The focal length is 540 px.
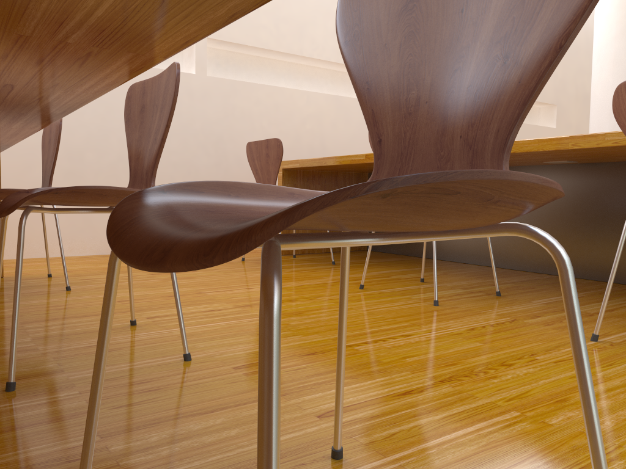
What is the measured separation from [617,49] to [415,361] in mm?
3258

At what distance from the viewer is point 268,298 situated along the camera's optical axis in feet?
0.95

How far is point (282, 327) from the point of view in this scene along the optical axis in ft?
5.17

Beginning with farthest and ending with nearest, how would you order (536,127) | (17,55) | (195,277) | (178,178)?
1. (536,127)
2. (178,178)
3. (195,277)
4. (17,55)

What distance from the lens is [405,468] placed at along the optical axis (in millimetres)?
763

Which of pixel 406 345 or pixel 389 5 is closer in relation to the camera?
pixel 389 5

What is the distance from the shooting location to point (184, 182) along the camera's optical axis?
61 centimetres

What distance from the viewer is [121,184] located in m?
3.46

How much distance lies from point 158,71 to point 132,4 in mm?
3269

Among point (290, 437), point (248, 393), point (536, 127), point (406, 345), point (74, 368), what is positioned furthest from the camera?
point (536, 127)

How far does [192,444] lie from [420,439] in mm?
354

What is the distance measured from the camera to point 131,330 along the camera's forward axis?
152 centimetres

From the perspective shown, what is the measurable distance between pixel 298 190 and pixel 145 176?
29.9 inches

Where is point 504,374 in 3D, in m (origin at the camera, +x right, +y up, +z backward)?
(0.42, -0.30, -1.18)

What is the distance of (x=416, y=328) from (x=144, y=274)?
4.92 ft

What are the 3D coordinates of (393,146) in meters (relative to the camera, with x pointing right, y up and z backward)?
(0.09, 0.10, -0.62)

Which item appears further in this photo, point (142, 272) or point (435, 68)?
point (142, 272)

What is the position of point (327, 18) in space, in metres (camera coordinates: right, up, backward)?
(0.12, 1.71, -4.30)

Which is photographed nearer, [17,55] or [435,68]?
[435,68]

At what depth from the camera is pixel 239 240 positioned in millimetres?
298

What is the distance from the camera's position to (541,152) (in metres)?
2.04

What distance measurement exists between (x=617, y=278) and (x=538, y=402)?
1.77 meters

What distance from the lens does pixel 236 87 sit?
3.88m
